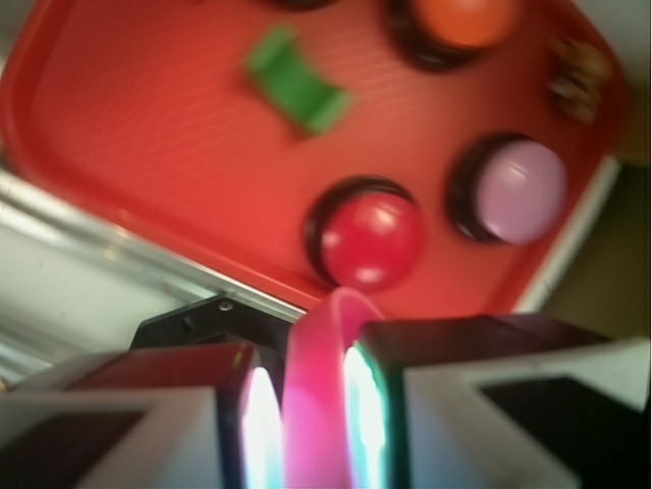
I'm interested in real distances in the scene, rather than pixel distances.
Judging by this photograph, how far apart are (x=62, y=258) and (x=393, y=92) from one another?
9.72 inches

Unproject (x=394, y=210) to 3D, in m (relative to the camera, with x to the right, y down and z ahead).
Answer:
(0.054, -0.025, 0.212)

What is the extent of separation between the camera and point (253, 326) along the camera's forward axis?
0.231 meters

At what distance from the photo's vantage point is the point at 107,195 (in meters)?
0.205

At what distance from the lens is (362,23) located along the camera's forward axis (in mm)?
197

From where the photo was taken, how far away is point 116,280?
0.227 meters

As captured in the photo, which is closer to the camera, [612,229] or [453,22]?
[453,22]

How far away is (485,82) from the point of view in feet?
0.719

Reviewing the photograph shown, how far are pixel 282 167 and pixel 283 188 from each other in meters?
0.014

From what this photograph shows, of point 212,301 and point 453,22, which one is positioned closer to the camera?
point 453,22

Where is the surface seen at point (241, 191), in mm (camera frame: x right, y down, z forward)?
(-44, -38, 218)

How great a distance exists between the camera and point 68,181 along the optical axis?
0.198m

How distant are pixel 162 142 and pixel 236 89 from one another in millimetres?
56

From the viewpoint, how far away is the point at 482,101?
0.731 ft

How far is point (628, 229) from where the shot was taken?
0.262 m

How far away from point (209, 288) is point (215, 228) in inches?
1.65

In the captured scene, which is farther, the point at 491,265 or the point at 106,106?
the point at 491,265

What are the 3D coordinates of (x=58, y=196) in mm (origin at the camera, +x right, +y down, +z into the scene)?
(-157, -33, 200)

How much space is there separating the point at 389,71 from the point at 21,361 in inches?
13.18

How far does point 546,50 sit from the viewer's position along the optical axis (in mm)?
219

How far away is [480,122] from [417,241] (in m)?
0.096
